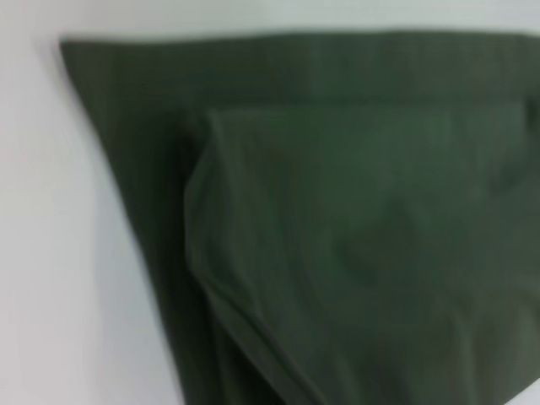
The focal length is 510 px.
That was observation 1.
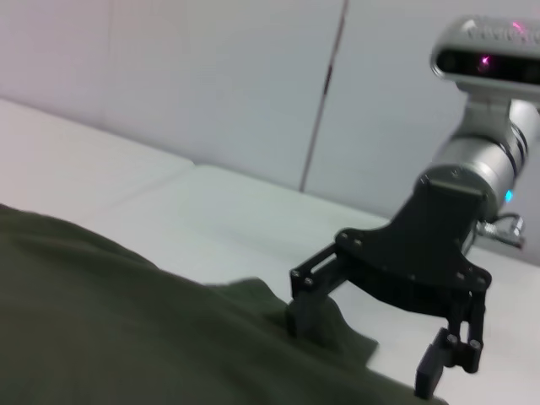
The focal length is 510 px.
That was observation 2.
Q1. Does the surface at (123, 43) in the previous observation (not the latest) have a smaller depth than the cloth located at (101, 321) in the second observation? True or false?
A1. True.

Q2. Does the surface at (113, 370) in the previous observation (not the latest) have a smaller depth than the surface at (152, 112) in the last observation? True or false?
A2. True.

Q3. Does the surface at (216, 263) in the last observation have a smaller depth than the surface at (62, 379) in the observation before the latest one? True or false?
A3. False.

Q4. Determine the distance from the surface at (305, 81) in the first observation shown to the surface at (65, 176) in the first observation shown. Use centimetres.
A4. 16.4 centimetres.

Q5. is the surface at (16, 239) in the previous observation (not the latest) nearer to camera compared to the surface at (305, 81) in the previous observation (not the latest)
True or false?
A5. True.

